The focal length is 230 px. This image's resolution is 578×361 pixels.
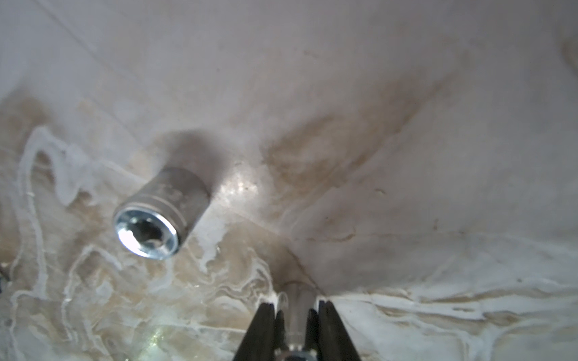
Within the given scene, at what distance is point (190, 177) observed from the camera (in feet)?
0.256

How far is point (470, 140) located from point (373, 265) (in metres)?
0.053

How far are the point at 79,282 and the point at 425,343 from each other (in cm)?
17.5

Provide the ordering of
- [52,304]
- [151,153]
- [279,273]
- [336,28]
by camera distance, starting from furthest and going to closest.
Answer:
1. [52,304]
2. [279,273]
3. [151,153]
4. [336,28]

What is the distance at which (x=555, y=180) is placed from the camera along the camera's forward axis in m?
0.066

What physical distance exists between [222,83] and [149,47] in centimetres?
2.0

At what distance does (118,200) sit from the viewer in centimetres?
8.9

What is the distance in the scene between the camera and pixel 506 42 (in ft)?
0.173

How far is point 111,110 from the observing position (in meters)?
0.072

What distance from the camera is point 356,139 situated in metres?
0.067

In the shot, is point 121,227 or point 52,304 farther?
point 52,304

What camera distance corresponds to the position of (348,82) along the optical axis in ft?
0.199

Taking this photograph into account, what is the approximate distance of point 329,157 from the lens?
0.233 ft

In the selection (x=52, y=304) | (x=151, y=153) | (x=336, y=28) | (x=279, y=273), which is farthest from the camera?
(x=52, y=304)

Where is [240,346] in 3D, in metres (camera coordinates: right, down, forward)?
(-0.015, 0.047, 0.069)

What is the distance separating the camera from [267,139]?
0.071 m

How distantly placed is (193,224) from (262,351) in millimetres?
42

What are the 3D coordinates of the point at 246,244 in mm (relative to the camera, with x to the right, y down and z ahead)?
(-17, 24, 92)

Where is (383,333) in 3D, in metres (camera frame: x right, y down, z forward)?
(0.047, 0.071, 0.110)

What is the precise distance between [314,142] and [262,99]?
0.063 ft

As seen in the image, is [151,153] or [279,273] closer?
[151,153]

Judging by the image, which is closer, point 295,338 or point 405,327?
point 295,338

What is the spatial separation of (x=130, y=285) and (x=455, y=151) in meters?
0.146
